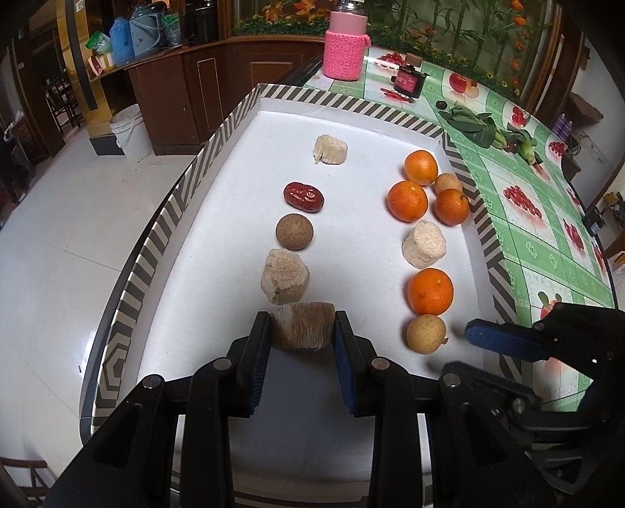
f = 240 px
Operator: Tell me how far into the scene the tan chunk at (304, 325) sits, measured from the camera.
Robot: approximately 0.10m
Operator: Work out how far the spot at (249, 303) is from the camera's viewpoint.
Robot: approximately 0.13m
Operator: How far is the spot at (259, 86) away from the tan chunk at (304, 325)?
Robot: approximately 0.25m
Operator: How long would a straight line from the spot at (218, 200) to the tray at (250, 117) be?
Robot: approximately 0.12m
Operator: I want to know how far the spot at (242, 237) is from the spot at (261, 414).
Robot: approximately 0.11m
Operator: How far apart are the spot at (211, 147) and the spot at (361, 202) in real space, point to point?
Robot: approximately 0.12m
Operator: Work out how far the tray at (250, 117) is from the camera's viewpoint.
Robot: approximately 0.22m
